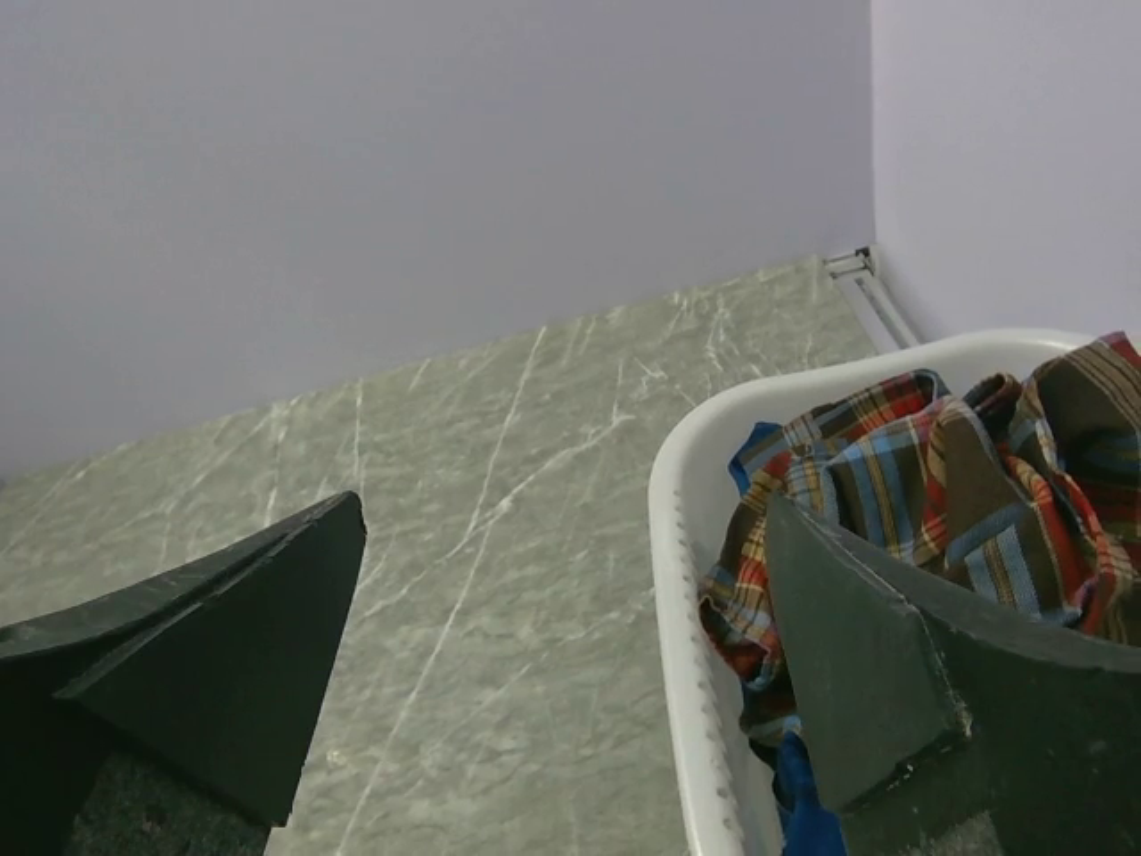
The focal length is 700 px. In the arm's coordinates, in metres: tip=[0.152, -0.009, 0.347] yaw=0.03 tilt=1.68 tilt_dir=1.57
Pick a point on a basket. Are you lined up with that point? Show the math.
Basket: at (685, 535)
Spot straight below the gripper: (717, 813)
Gap right in the picture ≈ -0.001 m
Gap up in the picture ≈ 0.144 m
Picture right, in the arm's axes = (cos(yaw), sin(yaw)) = (cos(0.03), sin(0.03)) = (1.000, 0.030)
Picture up, in the arm's axes = (-sin(yaw), cos(yaw)) = (-0.030, 1.000)
Move = gap right · picture right + gap up · picture up = -0.001 · (1.000, 0.030) + 0.144 · (-0.030, 1.000) = (-0.005, 0.144) m
New position = tip + move = (0.152, -0.009) + (-0.005, 0.144) = (0.147, 0.135) m
Length of the move = √((-0.005)² + 0.144²) = 0.144 m
Lined up (within 0.02 m)? 0.144 ≥ 0.02, so no
